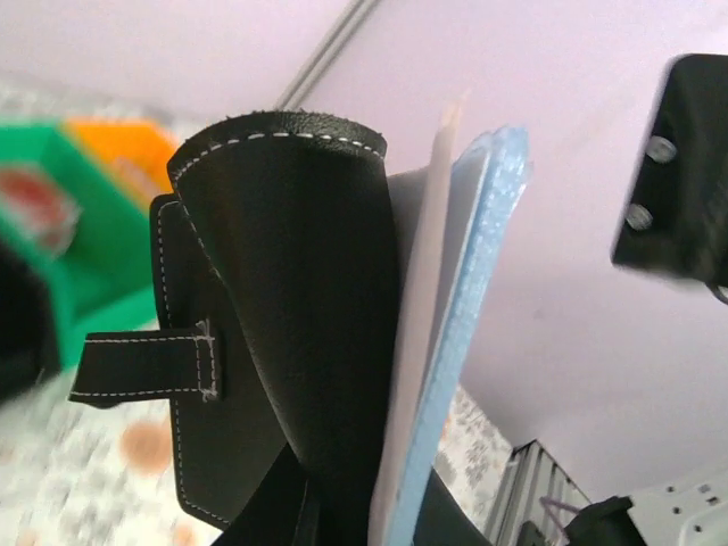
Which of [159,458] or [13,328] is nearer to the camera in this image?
[13,328]

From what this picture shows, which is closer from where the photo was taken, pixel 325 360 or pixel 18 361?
pixel 325 360

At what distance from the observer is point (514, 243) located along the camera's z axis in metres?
0.788

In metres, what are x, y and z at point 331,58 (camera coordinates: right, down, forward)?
(-0.058, -0.378, 0.864)

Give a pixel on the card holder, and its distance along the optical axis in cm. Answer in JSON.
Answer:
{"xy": [304, 286], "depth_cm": 6.7}

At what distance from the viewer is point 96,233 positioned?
1.333ft

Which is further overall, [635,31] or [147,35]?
[635,31]

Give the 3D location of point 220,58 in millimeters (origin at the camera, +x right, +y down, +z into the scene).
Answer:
(-215, -319, 721)

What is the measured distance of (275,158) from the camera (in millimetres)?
65

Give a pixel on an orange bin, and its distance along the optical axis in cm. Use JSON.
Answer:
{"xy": [133, 141], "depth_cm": 49.3}

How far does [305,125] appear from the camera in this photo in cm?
6.5

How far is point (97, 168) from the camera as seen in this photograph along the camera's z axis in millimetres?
394

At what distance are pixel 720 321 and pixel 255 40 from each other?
2.560 feet

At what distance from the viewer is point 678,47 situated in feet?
2.195

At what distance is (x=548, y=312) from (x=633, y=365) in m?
0.140

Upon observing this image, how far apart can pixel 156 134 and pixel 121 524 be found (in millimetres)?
371

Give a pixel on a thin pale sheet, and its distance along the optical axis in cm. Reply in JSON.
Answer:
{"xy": [422, 286], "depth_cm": 6.5}

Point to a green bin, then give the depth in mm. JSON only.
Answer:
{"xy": [77, 267], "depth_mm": 410}

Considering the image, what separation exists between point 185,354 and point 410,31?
31.24 inches

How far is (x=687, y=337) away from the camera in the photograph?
0.710 metres

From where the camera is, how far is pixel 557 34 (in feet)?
2.379
